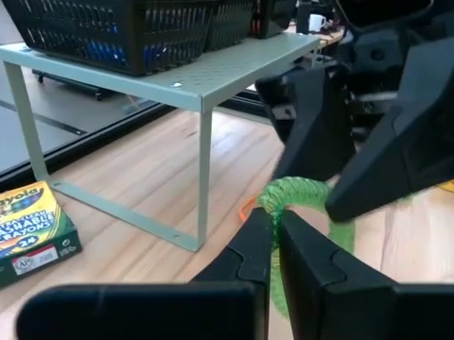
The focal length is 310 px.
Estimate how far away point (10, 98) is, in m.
2.547
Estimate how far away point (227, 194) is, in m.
0.369
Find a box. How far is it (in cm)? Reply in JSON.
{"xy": [22, 232], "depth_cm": 26.3}
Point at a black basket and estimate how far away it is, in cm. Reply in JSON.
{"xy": [131, 37], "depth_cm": 20.7}
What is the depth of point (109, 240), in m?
0.295
